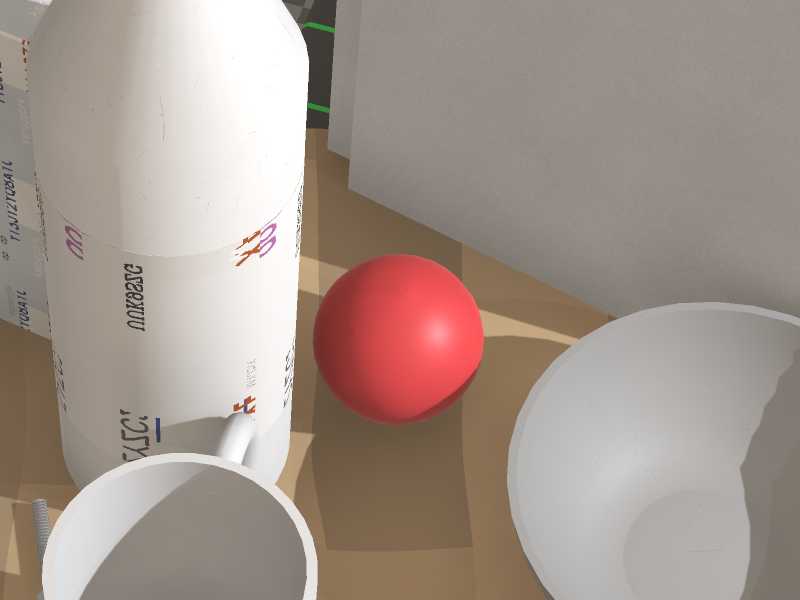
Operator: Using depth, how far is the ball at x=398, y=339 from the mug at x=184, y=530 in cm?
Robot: about 10.0 cm
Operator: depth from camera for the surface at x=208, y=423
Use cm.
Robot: about 70.3 cm
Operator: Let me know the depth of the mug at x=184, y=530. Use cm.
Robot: about 68.7 cm
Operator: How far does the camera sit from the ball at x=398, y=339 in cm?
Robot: about 74.1 cm
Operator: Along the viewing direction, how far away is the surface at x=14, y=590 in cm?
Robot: about 73.7 cm
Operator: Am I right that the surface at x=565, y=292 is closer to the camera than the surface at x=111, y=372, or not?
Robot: no
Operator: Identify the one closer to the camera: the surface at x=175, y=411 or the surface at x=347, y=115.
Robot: the surface at x=175, y=411
